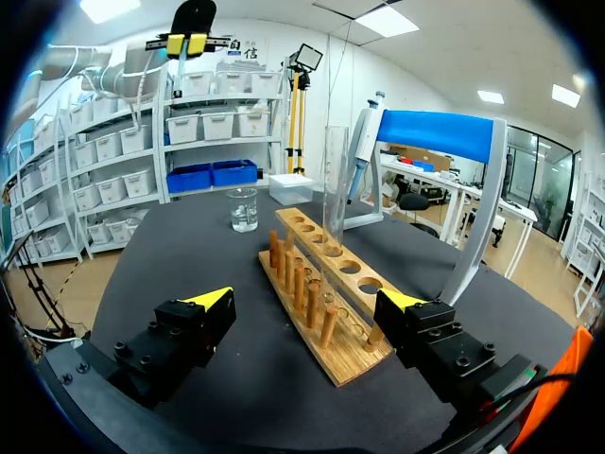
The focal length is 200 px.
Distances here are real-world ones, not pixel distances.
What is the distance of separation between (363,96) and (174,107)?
261.1 cm

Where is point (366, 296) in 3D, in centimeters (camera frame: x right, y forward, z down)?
(4.8, 14.6, 6.0)

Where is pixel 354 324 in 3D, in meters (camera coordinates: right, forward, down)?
(0.054, 0.196, 0.116)

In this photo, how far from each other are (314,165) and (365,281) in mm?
2602

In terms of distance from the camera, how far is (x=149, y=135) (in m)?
1.303

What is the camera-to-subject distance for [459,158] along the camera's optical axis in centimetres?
416.0

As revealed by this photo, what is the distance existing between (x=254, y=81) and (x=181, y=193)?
121.3 cm

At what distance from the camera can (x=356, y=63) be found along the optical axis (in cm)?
229.3

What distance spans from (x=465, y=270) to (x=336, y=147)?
0.221 meters

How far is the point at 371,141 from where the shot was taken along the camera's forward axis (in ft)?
1.077

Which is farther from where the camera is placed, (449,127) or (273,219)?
(273,219)

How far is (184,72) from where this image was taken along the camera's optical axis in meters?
1.433

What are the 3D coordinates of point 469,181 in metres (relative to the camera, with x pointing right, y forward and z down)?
(4.671, 4.221, -1.147)

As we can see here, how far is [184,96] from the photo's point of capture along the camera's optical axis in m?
1.217

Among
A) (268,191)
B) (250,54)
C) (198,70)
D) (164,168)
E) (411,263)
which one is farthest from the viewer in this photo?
(250,54)

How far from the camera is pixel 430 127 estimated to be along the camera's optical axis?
24.1 centimetres

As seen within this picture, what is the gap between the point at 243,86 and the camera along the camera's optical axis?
1.457m

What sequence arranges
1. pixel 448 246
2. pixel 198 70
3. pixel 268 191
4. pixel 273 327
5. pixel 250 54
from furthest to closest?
pixel 250 54 > pixel 198 70 > pixel 268 191 > pixel 448 246 > pixel 273 327

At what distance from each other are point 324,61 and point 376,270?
9.460 feet

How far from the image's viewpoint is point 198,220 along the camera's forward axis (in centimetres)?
46.5

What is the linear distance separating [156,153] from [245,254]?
1653 mm

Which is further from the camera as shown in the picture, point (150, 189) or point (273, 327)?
point (150, 189)

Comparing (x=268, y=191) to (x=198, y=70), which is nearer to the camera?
(x=268, y=191)
